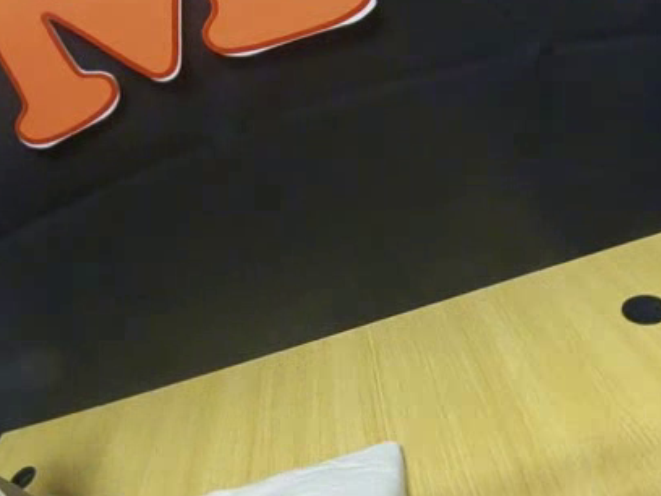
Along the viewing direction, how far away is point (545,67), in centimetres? 45.4 centimetres.
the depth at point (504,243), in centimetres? 58.1 centimetres.
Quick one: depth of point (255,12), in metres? 0.408 metres.
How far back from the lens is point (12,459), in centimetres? 64.4 centimetres.
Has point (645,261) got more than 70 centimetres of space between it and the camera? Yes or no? No.
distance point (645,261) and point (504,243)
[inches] 7.2 inches.
